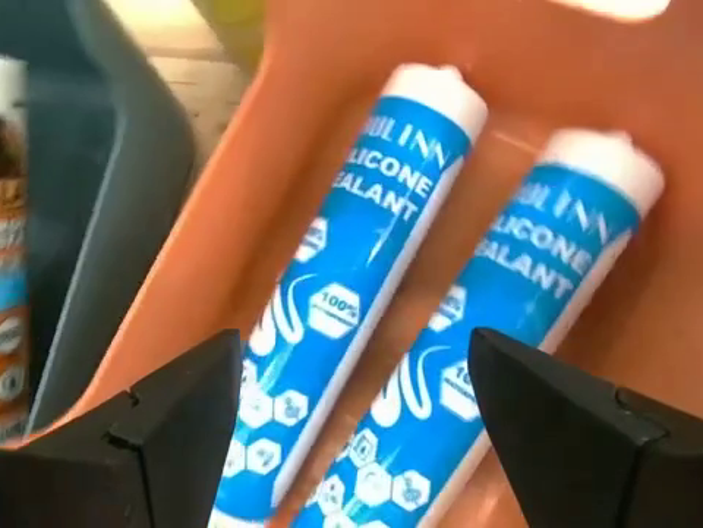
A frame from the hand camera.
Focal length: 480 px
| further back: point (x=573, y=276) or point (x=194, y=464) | point (x=573, y=276) |
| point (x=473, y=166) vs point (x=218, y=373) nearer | point (x=218, y=373) |
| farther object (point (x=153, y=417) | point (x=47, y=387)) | point (x=47, y=387) |
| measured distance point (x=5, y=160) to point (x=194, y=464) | 178 mm |
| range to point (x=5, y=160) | 184 mm |
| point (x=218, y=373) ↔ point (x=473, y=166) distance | 176 mm |
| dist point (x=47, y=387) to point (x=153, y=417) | 147 mm |
